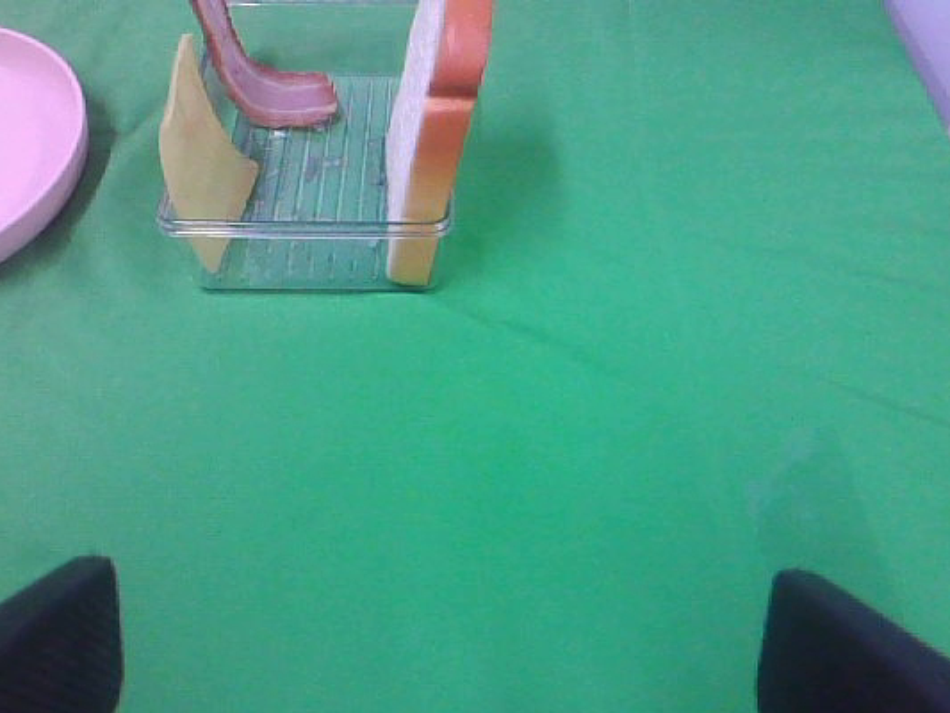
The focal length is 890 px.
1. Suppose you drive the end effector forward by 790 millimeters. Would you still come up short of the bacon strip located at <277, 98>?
No
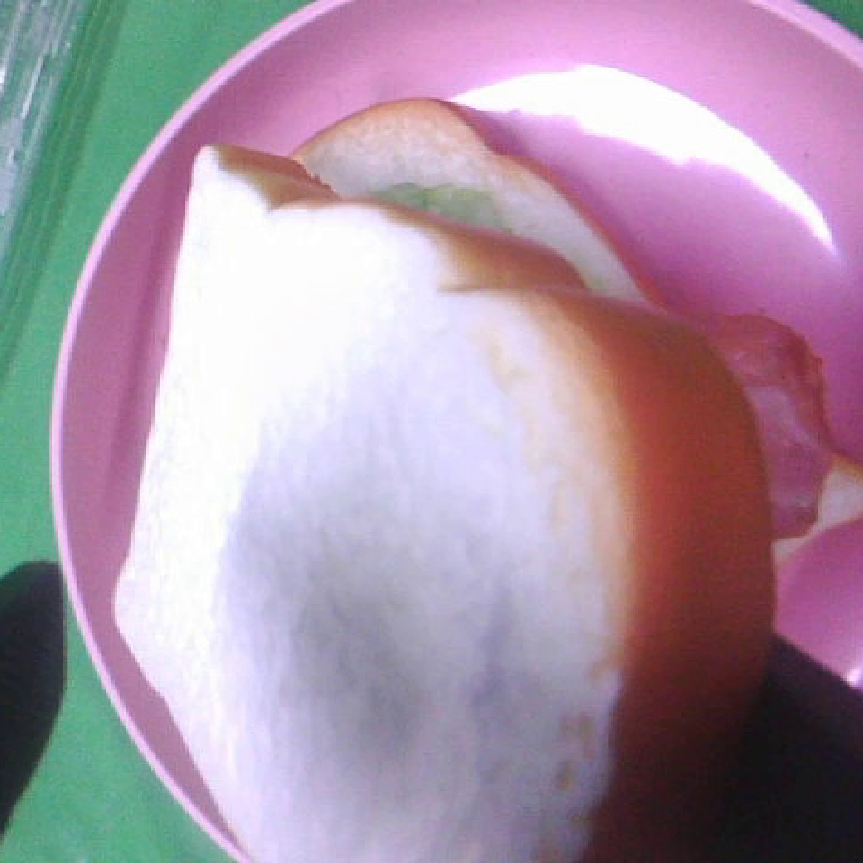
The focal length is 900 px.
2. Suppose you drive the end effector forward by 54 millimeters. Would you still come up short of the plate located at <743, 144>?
Yes
